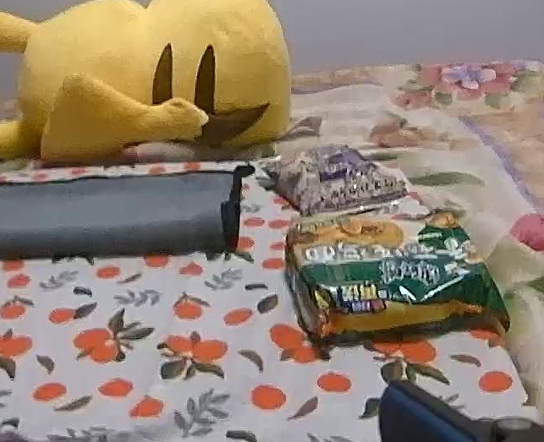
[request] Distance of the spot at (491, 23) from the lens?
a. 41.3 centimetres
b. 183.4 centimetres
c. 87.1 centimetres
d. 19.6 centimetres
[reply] b. 183.4 centimetres
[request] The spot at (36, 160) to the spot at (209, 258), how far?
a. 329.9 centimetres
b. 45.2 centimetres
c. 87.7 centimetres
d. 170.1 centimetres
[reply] b. 45.2 centimetres
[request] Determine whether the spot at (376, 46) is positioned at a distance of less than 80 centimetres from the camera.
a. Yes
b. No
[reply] b. No
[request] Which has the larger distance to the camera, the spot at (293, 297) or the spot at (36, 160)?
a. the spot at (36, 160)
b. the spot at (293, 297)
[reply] a. the spot at (36, 160)
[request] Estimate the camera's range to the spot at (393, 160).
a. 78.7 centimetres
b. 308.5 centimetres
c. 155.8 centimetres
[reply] a. 78.7 centimetres
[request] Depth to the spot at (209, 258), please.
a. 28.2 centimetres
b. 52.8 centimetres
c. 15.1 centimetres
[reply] b. 52.8 centimetres
